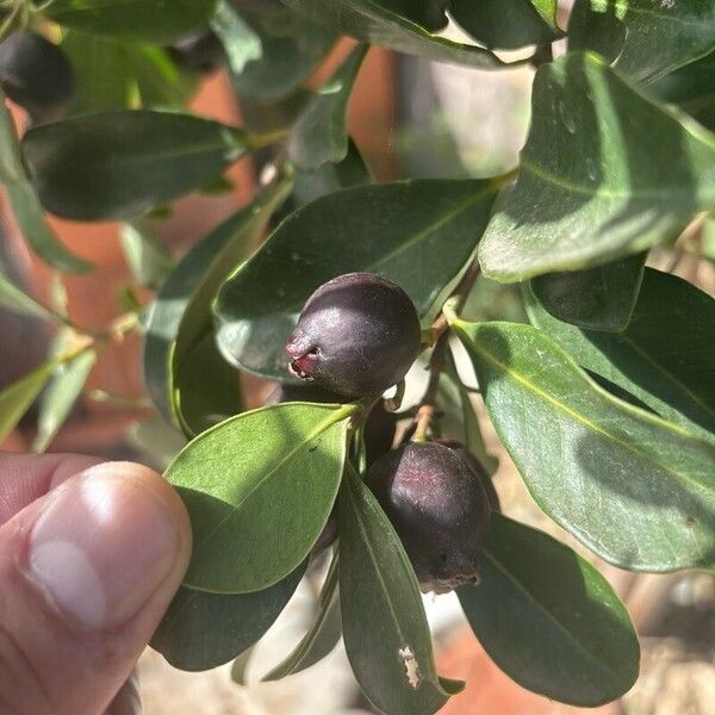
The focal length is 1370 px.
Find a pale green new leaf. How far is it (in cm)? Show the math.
Position in the image: (259, 491)
Endpoints: (197, 589), (318, 405)
Size in pixels = sqrt((318 - 197)**2 + (589 - 405)**2) = 220 px
True size ~ 3.0 cm
Depth = focal length * true size / size in pixels = 1370 * 3.0 / 220 = 18.7 cm
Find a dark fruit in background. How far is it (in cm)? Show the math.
Position in the image: (434, 511)
Endpoints: (406, 445), (464, 583)
Size in pixels = sqrt((464 - 406)**2 + (583 - 445)**2) = 150 px
True size ~ 2.1 cm
Depth = focal length * true size / size in pixels = 1370 * 2.1 / 150 = 19.2 cm
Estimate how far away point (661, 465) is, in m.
0.171
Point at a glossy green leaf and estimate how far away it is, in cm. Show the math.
Position in the image: (367, 242)
Endpoints: (219, 323), (496, 187)
Size in pixels = sqrt((496 - 219)**2 + (323 - 187)**2) = 309 px
True size ~ 4.7 cm
Depth = focal length * true size / size in pixels = 1370 * 4.7 / 309 = 20.8 cm
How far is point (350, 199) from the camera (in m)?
0.210
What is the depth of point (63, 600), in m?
0.204
